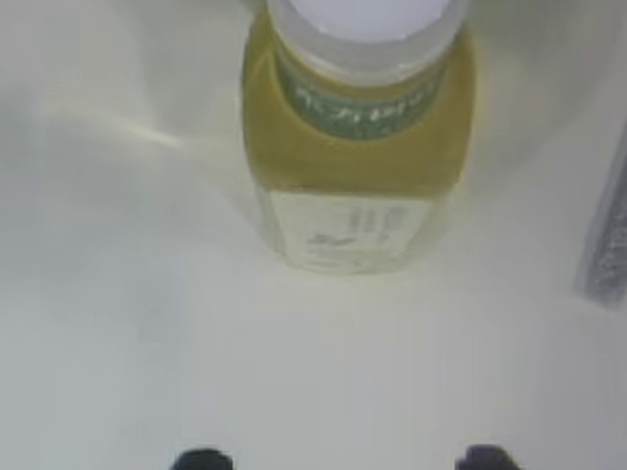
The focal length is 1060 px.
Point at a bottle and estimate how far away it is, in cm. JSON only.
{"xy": [356, 95], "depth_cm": 22.4}
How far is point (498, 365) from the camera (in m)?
0.389
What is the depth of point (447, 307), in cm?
39.3
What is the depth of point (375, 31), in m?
0.202
